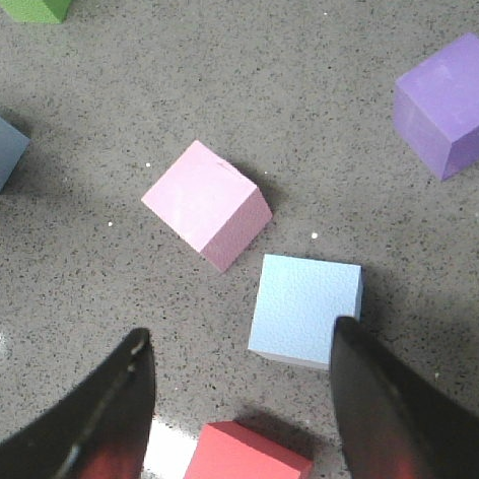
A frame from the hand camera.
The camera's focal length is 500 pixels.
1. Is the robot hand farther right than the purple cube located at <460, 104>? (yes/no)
no
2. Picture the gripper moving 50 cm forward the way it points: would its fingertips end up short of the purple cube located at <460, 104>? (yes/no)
no
